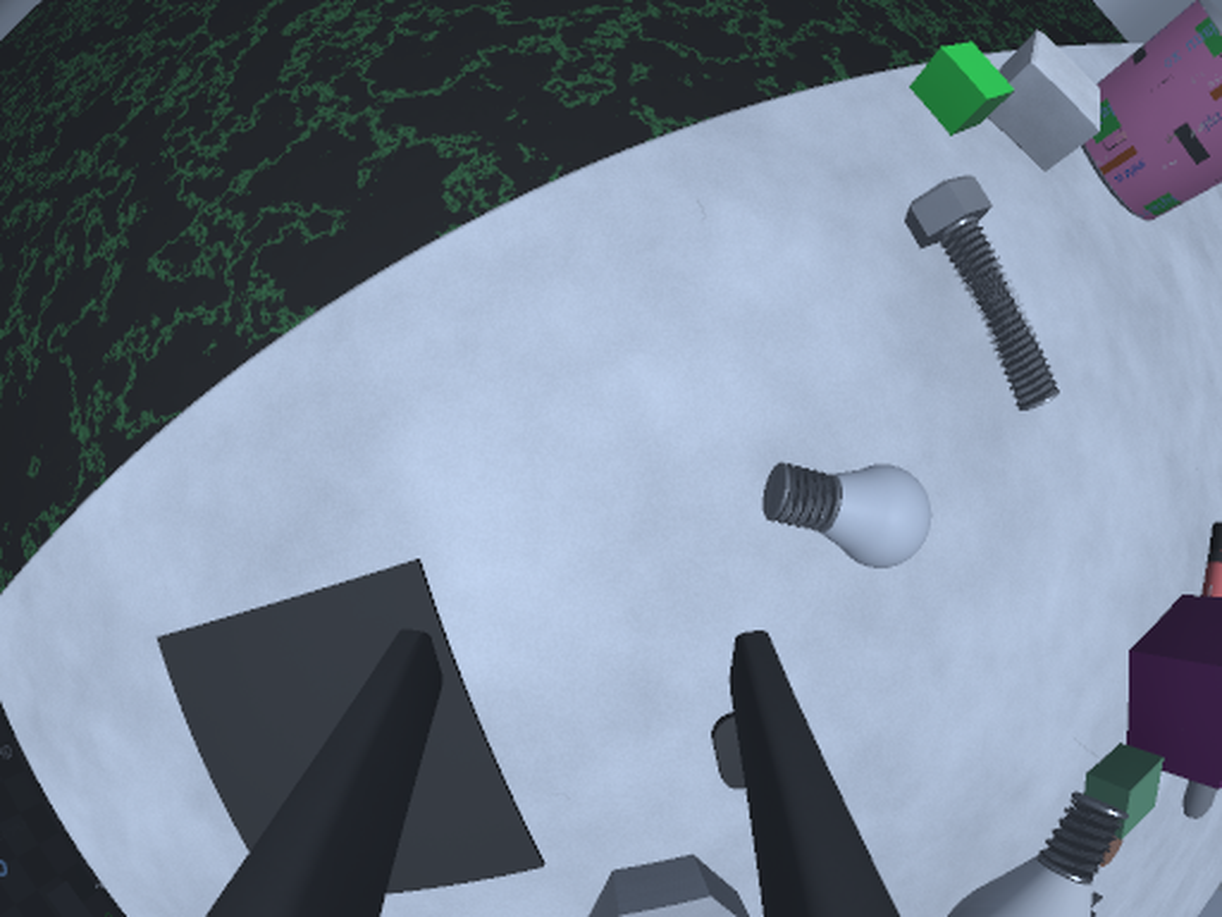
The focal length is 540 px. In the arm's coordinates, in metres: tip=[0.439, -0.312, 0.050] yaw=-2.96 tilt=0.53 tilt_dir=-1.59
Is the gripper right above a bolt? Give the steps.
Bolt: pixel (984, 278)
Where the gripper would land: (578, 639)
Error right in the picture ≈ 0.116 m
Error up in the picture ≈ 0.094 m
Picture right, in the arm's axes = (cos(yaw), sin(yaw)) = (cos(-2.96), sin(-2.96)) = (-0.984, -0.181)
Picture up, in the arm's axes = (-sin(yaw), cos(yaw)) = (0.181, -0.984)
Move = error right × picture right + error up × picture up = 0.116 × (-0.984, -0.181) + 0.094 × (0.181, -0.984) = (-0.097, -0.113) m
Target = tip + move = (0.439, -0.312) + (-0.097, -0.113) = (0.342, -0.425) m
Length of the move = √((-0.097)² + (-0.113)²) = 0.149 m
Lined up (within 0.02 m)? 0.149 ≥ 0.02, so no
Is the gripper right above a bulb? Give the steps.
Bulb: pixel (853, 509)
Where the gripper would land: (578, 639)
Error right in the picture ≈ 0.059 m
Error up in the picture ≈ 0.030 m
Picture right, in the arm's axes = (cos(yaw), sin(yaw)) = (cos(-2.96), sin(-2.96)) = (-0.984, -0.181)
Picture up, in the arm's axes = (-sin(yaw), cos(yaw)) = (0.181, -0.984)
Move = error right × picture right + error up × picture up = 0.059 × (-0.984, -0.181) + 0.030 × (0.181, -0.984) = (-0.053, -0.040) m
Target = tip + move = (0.439, -0.312) + (-0.053, -0.040) = (0.386, -0.352) m
Length of the move = √((-0.053)² + (-0.040)²) = 0.066 m
Lined up (within 0.02 m)? 0.066 ≥ 0.02, so no
